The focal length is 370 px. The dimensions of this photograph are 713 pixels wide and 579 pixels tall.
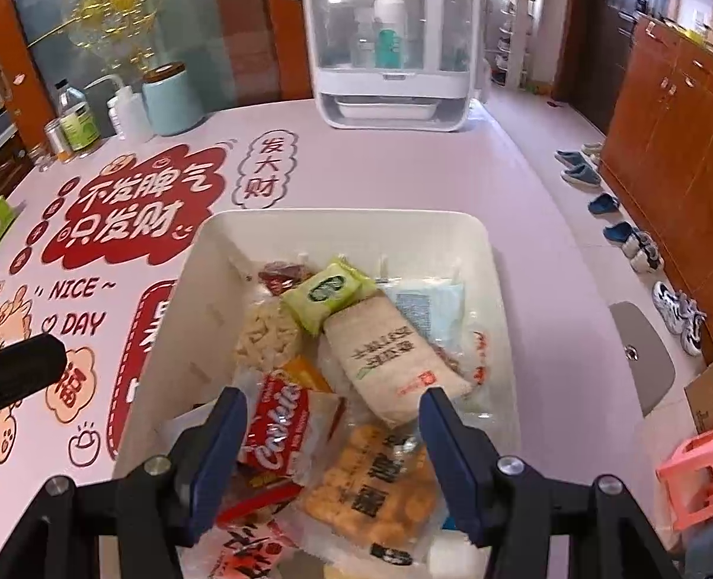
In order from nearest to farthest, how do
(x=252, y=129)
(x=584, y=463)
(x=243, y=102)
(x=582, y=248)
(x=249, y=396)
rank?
(x=249, y=396) → (x=584, y=463) → (x=252, y=129) → (x=243, y=102) → (x=582, y=248)

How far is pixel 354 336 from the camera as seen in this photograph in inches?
10.39

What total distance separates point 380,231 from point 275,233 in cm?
9.4

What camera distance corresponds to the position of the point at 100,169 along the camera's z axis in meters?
0.562

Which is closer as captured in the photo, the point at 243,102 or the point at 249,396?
the point at 249,396

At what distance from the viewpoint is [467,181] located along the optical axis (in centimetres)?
46.5

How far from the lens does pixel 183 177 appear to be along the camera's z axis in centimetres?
50.3

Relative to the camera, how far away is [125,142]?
62.5 cm

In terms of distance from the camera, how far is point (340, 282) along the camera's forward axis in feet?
1.006

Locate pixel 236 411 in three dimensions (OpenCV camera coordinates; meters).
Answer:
(-0.037, 0.037, 0.102)

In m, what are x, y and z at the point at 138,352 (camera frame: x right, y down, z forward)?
(-0.220, 0.063, 0.316)

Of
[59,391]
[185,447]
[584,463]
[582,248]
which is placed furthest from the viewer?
[582,248]

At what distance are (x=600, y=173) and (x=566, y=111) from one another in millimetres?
1000

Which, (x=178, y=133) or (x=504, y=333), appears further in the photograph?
(x=178, y=133)

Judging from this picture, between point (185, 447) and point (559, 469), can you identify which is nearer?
point (185, 447)

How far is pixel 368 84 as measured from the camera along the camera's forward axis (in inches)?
18.73

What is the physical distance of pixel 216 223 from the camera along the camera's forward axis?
1.005 feet

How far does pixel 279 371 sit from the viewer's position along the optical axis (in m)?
0.250

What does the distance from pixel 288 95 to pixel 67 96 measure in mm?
506

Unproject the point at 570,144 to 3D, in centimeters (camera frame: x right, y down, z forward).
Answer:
(144.2, -97.1, 197.8)

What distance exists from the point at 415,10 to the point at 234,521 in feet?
2.041

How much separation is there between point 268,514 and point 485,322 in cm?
20.5

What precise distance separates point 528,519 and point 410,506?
139 mm
